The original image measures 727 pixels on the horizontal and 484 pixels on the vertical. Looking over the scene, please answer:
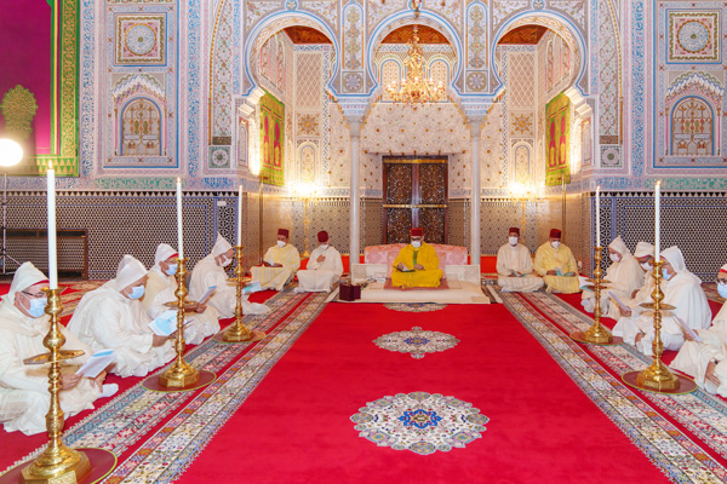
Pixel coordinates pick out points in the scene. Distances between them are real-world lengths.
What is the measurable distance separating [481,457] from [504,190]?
1002 cm

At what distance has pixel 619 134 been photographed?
776 centimetres

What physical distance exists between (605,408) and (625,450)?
52cm

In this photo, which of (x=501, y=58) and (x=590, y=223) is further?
(x=501, y=58)

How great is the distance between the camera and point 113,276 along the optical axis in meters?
8.13

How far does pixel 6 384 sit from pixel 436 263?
16.7ft

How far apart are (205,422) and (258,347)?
1483 mm

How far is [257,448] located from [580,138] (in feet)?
25.7

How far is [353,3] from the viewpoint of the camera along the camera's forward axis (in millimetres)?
7637

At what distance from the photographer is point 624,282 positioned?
17.6ft

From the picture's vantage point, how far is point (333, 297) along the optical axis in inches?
262

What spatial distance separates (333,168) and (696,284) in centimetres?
874

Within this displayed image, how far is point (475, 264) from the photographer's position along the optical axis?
7691 mm

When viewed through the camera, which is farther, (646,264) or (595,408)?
(646,264)

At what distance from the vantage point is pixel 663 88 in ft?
25.4

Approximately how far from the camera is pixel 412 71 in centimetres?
871

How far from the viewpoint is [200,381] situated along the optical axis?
11.0 feet

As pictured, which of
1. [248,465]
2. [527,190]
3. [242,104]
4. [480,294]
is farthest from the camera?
[527,190]

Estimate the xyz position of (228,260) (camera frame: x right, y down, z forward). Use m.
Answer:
(-1.35, 0.19, 5.40)

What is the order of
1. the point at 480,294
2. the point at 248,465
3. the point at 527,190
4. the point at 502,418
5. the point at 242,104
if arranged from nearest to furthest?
the point at 248,465
the point at 502,418
the point at 480,294
the point at 242,104
the point at 527,190

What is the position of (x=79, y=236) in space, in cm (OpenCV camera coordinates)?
(-424, -8, 804)

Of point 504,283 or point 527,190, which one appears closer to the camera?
point 504,283

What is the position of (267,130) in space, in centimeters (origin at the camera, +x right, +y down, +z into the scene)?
(-177, -206, 988)
